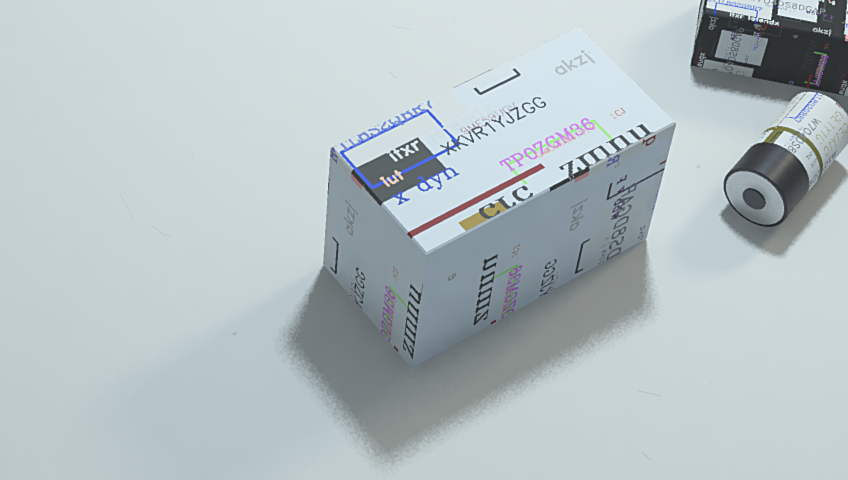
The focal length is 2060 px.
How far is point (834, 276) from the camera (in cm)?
92.0
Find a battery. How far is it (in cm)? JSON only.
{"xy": [787, 159], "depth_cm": 91.8}
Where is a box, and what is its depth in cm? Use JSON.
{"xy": [493, 193], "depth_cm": 83.1}
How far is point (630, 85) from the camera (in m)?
0.875
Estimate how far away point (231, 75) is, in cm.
96.8
